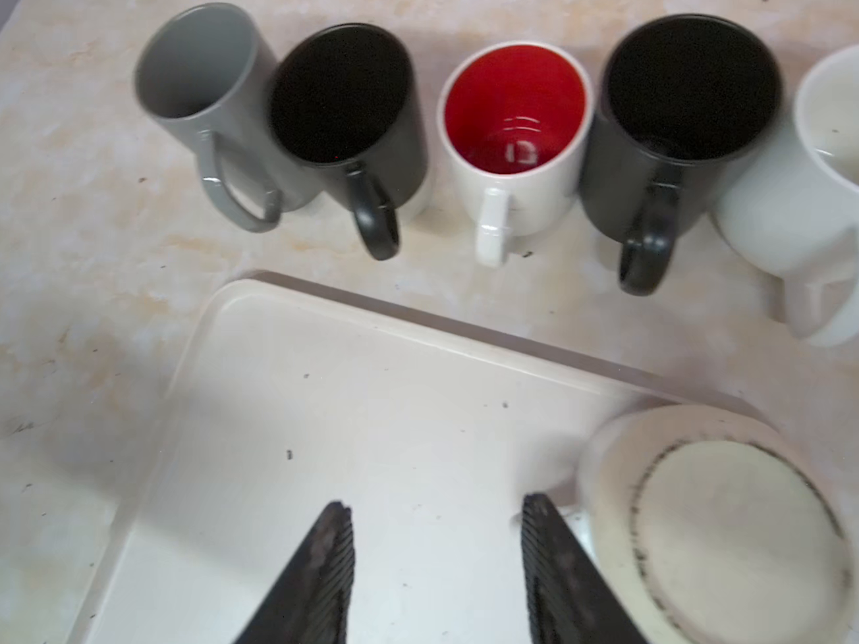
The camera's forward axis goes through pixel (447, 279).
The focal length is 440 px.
Q: What would the camera-frame (x right, y down, z forward) coordinates of the handle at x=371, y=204 be, in cm, if you shifted the origin to the gripper's fingertips?
A: (-3.2, -8.2, 14.1)
